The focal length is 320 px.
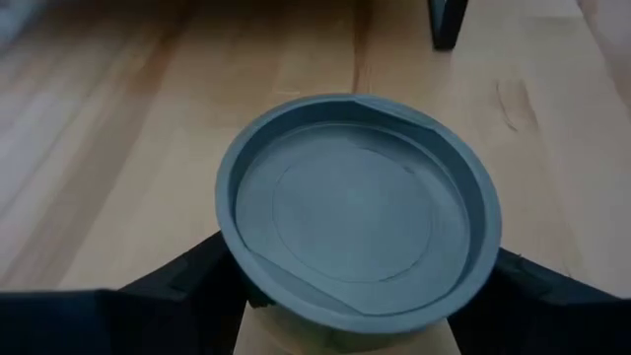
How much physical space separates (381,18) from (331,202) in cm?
17.9

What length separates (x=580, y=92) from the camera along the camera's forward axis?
0.537 ft

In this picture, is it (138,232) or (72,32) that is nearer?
(138,232)

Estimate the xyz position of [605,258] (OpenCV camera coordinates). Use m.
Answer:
(0.108, 0.029, 0.118)

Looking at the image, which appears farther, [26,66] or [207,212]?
[26,66]

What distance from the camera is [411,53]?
0.19 meters

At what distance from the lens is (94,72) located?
20.9 cm

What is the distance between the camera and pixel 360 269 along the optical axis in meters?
0.07

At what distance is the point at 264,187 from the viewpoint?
84 mm

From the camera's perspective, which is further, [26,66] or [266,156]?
[26,66]

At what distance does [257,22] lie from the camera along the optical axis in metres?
0.22

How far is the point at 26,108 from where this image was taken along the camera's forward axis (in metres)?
0.19

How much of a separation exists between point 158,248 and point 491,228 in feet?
0.42

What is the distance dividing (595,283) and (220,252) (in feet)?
0.43

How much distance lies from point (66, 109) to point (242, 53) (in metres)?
0.11

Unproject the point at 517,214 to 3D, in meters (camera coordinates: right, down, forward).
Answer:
(0.082, 0.014, 0.131)

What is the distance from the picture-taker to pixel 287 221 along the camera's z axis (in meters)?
0.08

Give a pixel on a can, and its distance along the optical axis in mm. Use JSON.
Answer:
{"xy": [357, 206], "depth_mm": 83}
